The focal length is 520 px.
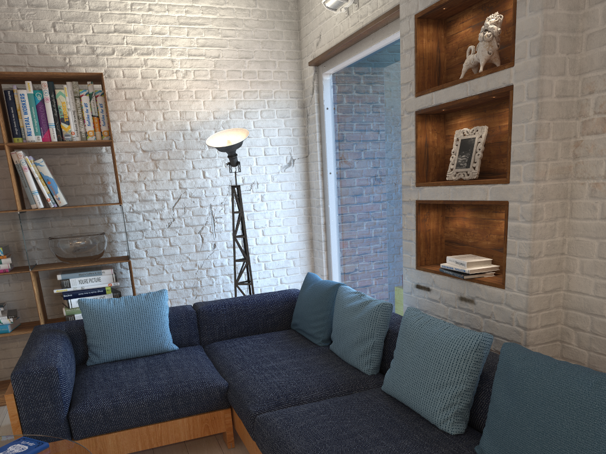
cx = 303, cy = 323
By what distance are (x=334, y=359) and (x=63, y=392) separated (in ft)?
4.59

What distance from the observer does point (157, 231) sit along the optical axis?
13.7ft

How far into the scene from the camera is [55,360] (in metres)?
2.52

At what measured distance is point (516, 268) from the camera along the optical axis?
2129 mm

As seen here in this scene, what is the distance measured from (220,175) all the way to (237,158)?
402 millimetres

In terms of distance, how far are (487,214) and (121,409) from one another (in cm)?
203

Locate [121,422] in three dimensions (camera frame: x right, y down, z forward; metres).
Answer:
(-0.90, 0.50, 2.57)

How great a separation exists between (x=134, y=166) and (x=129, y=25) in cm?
99

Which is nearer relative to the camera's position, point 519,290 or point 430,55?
point 519,290

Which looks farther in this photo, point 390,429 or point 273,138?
point 273,138

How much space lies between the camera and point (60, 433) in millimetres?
2478

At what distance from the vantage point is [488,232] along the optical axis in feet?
8.22

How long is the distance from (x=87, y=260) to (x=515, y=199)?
292 cm

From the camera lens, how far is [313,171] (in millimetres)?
4396

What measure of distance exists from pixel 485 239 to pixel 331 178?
2.01m

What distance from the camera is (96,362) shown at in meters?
3.08

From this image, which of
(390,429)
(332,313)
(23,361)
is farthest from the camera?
(332,313)

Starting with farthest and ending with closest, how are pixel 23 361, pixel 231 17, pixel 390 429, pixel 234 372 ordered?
pixel 231 17 > pixel 234 372 > pixel 23 361 > pixel 390 429

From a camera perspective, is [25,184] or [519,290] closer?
[519,290]

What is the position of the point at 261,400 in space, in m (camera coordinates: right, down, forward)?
(-0.20, 0.37, 2.45)

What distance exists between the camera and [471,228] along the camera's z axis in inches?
103

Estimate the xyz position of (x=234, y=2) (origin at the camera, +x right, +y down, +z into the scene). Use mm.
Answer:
(-534, -2487, 3993)

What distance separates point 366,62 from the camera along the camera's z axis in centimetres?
352
